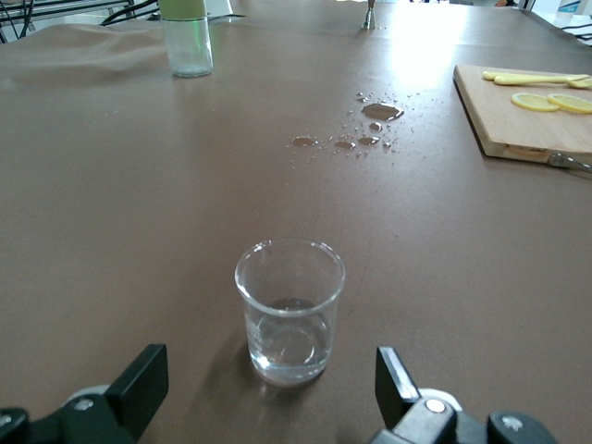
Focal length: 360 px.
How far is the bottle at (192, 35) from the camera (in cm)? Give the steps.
Physical size ≈ 6.9 cm
Endpoints: (166, 40), (209, 33)
Size in the image = √((209 − 166)² + (40 − 33)²) = 44 px
Distance = focal length × physical size / size in the image = 360 × 6.9 / 44 = 56.5 cm
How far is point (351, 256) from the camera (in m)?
0.25
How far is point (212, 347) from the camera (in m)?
0.19
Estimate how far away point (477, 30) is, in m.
1.03
